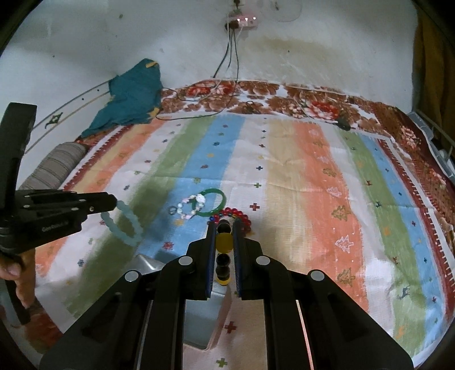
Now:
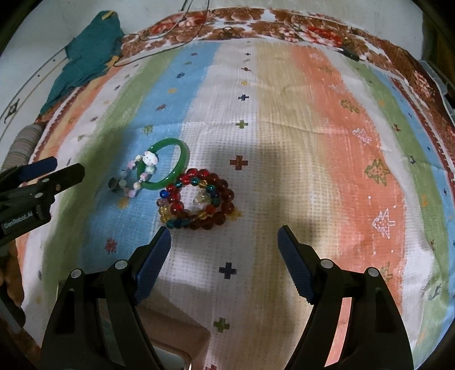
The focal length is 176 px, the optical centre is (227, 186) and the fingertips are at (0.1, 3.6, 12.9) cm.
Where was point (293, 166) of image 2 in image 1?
[285, 210]
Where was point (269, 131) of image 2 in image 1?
[273, 190]
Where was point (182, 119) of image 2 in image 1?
[220, 178]
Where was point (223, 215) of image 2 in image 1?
[244, 233]
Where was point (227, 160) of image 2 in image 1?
[248, 204]
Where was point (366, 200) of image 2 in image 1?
[331, 230]
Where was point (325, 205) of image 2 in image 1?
[302, 231]
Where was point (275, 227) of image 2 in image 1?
[272, 242]
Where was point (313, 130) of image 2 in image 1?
[299, 189]
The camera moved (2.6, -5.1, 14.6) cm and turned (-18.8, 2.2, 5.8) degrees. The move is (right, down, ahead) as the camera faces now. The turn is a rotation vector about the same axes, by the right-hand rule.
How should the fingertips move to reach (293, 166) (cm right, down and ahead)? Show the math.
Match in image 1: (285, 210)
Lens distortion: too large to triangulate
Depth ≈ 18.7 cm
Right of the camera ≈ 7.5 cm
Down from the camera ≈ -2.2 cm
Offset = (right, down, depth) - fingertips = (7.5, -2.2, 18.7) - (0.1, 3.6, 12.9) = (7.4, -5.8, 5.8) cm
Is that point where the fingertips would close? no
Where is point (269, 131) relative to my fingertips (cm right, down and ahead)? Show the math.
Match in image 1: (273, 190)
Lens distortion: small
Without the rotation = (273, 190) rotated by (18.8, -2.2, -5.8) degrees = (265, 126)
Parallax in y = 126 - 131 = -5 px, too small to triangulate
Depth ≈ 21.0 cm
Right of the camera ≈ 5.4 cm
Down from the camera ≈ -6.9 cm
Offset = (right, down, depth) - fingertips = (5.4, -6.9, 21.0) - (0.1, 3.6, 12.9) = (5.3, -10.5, 8.1) cm
Is that point where the fingertips would close? no
